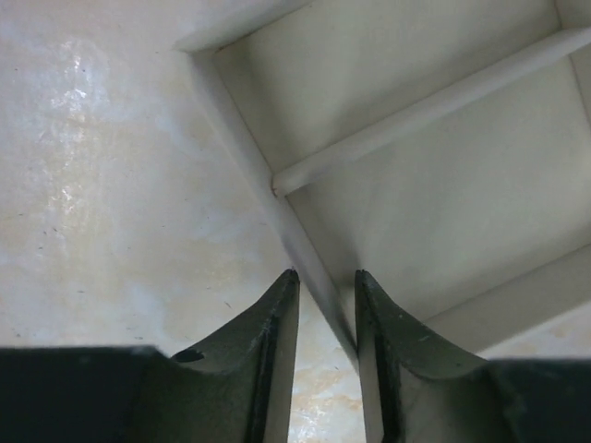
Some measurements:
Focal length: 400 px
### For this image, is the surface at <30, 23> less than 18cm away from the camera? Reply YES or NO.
YES

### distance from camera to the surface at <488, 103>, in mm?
The depth is 131mm.

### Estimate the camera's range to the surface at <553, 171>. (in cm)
Roughly 14.1cm.

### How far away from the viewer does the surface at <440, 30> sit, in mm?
Around 122mm.

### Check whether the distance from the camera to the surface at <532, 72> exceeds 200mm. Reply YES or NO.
NO

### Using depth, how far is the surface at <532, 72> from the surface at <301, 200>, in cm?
9.0cm

